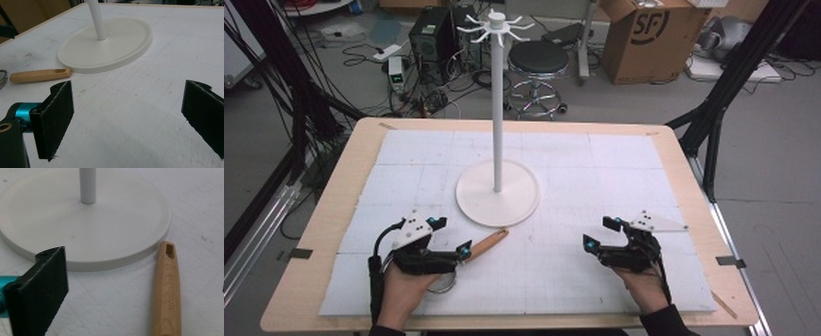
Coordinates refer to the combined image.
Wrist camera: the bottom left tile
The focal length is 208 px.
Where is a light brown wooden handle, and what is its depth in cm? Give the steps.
Pixel: (167, 302)
Edges: (153, 302), (180, 302)
Span in pixels = 180 − 153 = 27 px
True span ≈ 2.2 cm
Depth = focal length × true span ÷ span in pixels = 208 × 2.2 ÷ 27 = 16.9 cm
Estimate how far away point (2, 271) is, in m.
0.18
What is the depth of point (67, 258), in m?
0.19
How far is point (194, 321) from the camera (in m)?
0.17
